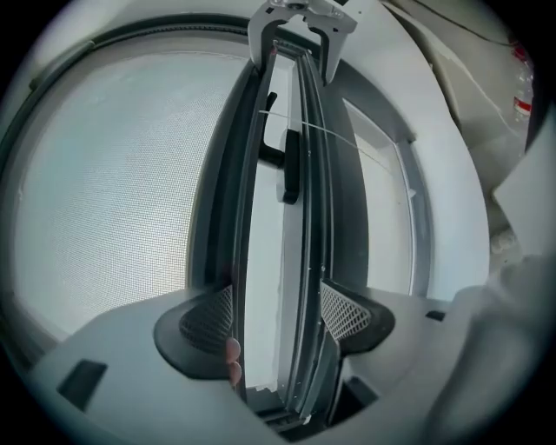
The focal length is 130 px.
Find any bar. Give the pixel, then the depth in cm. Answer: (314,216), 13.9 cm
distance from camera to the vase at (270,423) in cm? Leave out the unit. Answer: Not in view.
